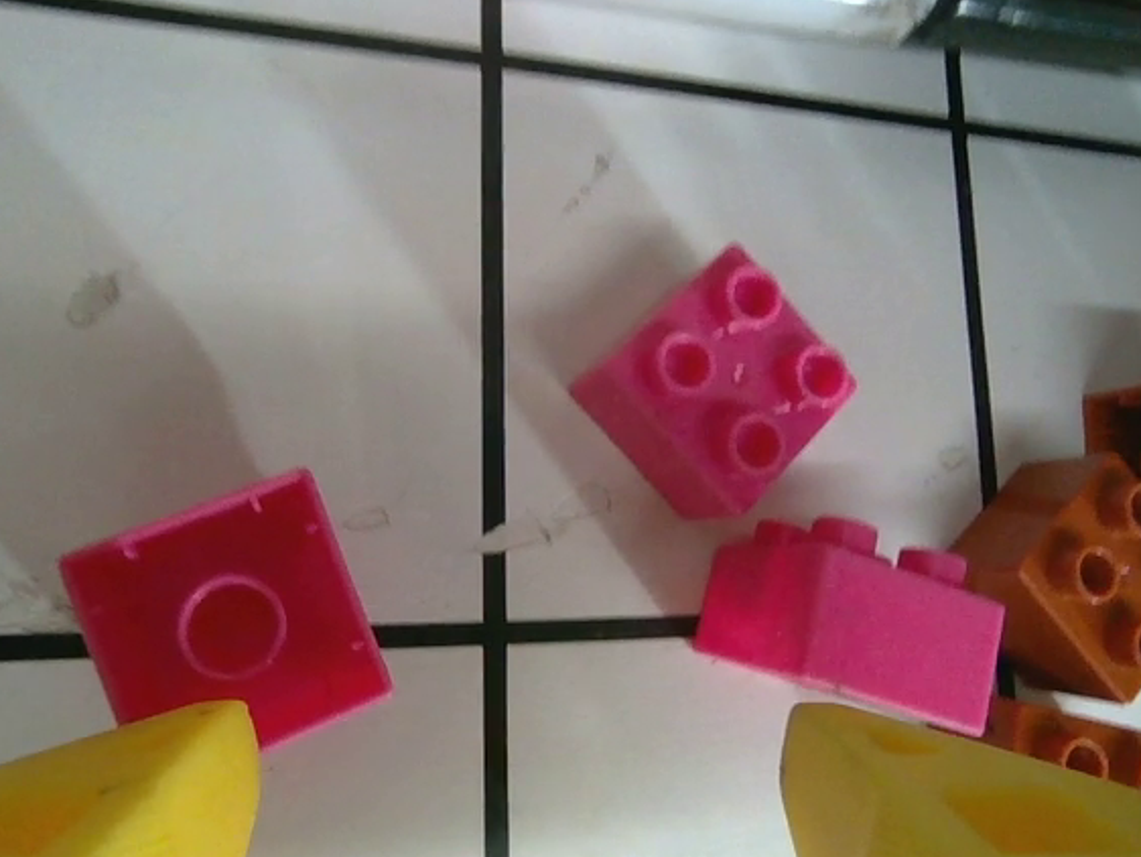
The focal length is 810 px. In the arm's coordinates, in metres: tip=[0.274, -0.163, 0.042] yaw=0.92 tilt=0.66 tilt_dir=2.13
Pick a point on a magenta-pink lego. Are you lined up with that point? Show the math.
Magenta-pink lego: pixel (723, 384)
Spot straight below the gripper: (457, 698)
Error right in the image ≈ 0.036 m
Error up in the image ≈ 0.048 m
Image right, in the arm's axes = (cos(yaw), sin(yaw)) = (cos(0.92), sin(0.92)) = (0.606, 0.796)
Image up, in the arm's axes = (-sin(yaw), cos(yaw)) = (-0.796, 0.606)
Move = error right · image right + error up · image up = 0.036 · (0.606, 0.796) + 0.048 · (-0.796, 0.606) = (-0.016, 0.058) m
Goal = tip + move = (0.274, -0.163) + (-0.016, 0.058) = (0.258, -0.105) m
Length of the move = √((-0.016)² + 0.058²) = 0.060 m
Lined up (within 0.02 m)? 0.060 ≥ 0.02, so no
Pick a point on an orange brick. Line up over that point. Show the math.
Orange brick: pixel (1062, 547)
Spot straight below the gripper: (457, 698)
Error right in the image ≈ 0.100 m
Error up in the image ≈ 0.024 m
Image right, in the arm's axes = (cos(yaw), sin(yaw)) = (cos(0.92), sin(0.92)) = (0.606, 0.796)
Image up, in the arm's axes = (-sin(yaw), cos(yaw)) = (-0.796, 0.606)
Move = error right · image right + error up · image up = 0.100 · (0.606, 0.796) + 0.024 · (-0.796, 0.606) = (0.041, 0.094) m
Goal = tip + move = (0.274, -0.163) + (0.041, 0.094) = (0.315, -0.069) m
Length of the move = √(0.041² + 0.094²) = 0.103 m
Lined up already (within 0.02 m)? 0.103 ≥ 0.02, so no
